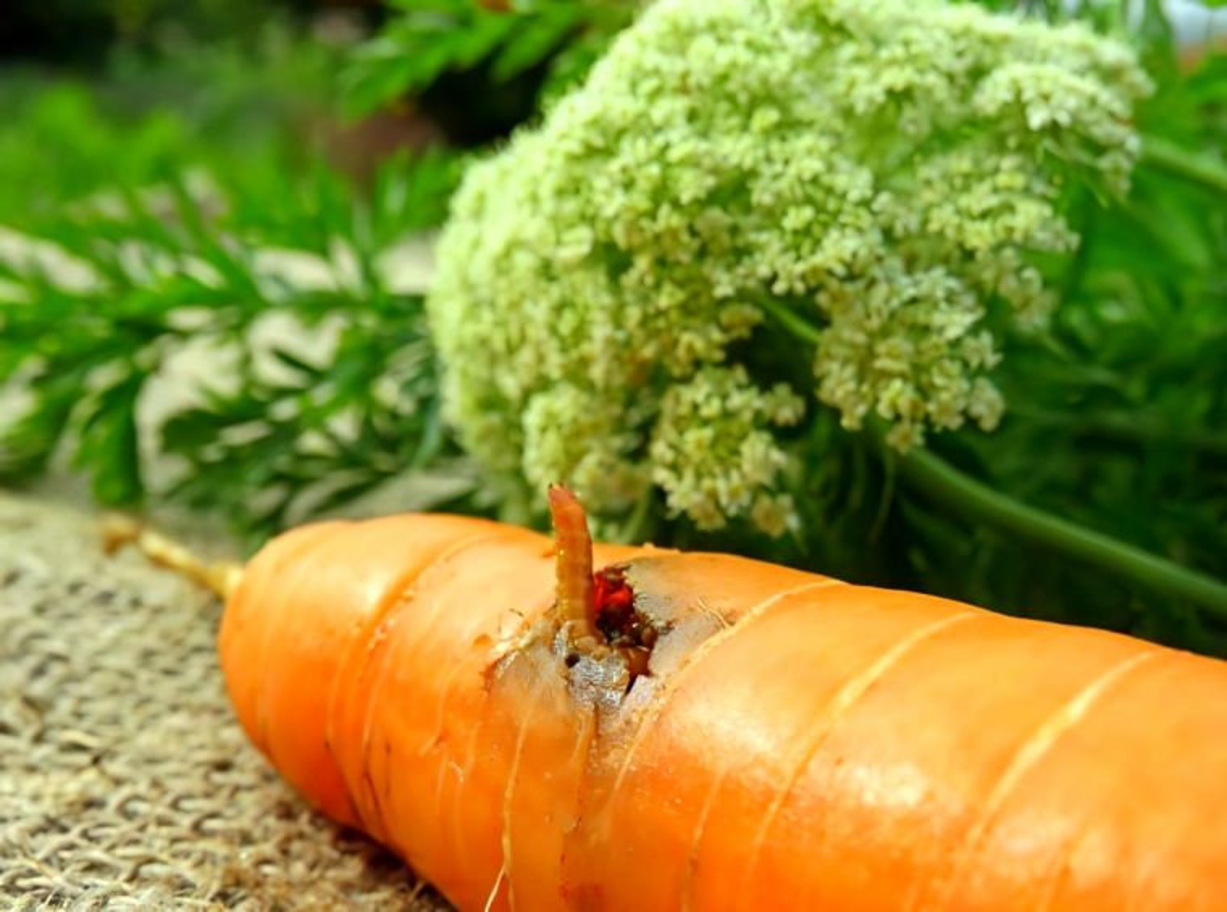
Q: Please report the distance between the lens and the orange carrot @ (720, 732). (Unit: millimetres)
A: About 161 mm.
Q: How much jaw opening does the orange carrot @ (720, 732) require, in millimetres?
A: About 33 mm.
